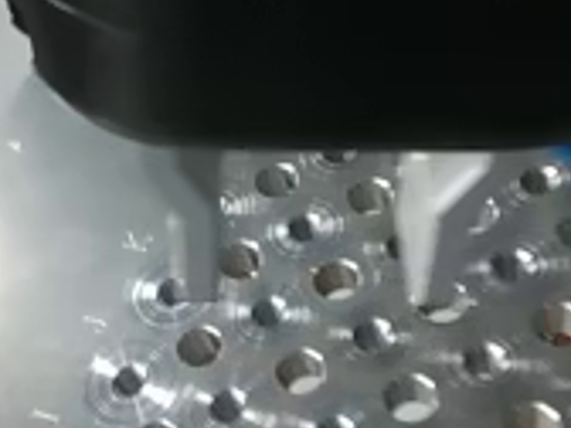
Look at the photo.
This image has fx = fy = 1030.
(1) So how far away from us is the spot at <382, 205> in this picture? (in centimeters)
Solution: 20.2
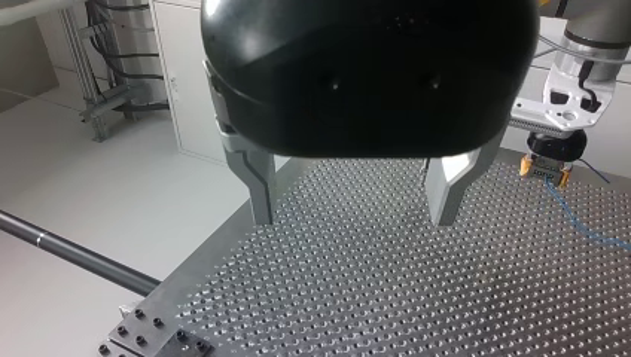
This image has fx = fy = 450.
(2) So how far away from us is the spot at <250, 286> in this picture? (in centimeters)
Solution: 63.1
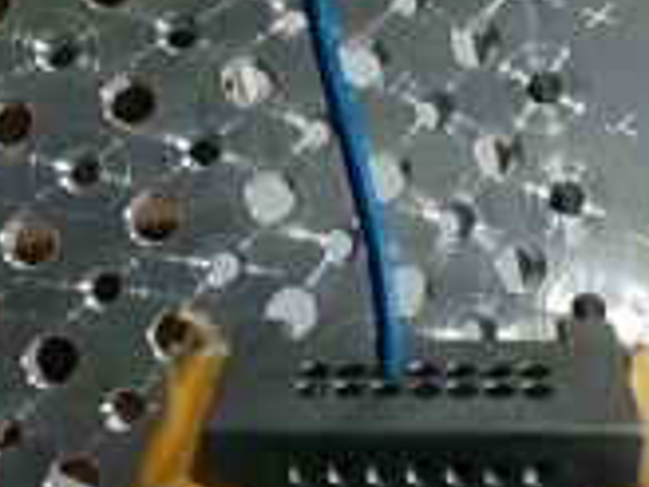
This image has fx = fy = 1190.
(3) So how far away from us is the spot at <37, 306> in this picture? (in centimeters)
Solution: 19.8
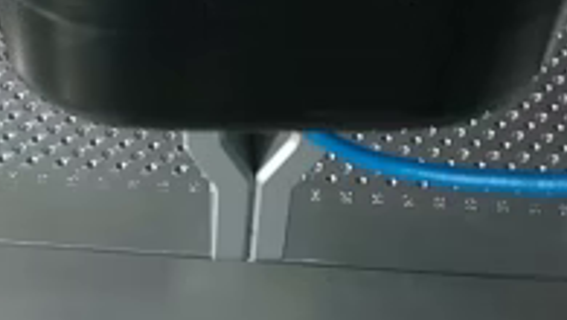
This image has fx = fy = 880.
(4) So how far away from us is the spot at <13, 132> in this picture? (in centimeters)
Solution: 58.9
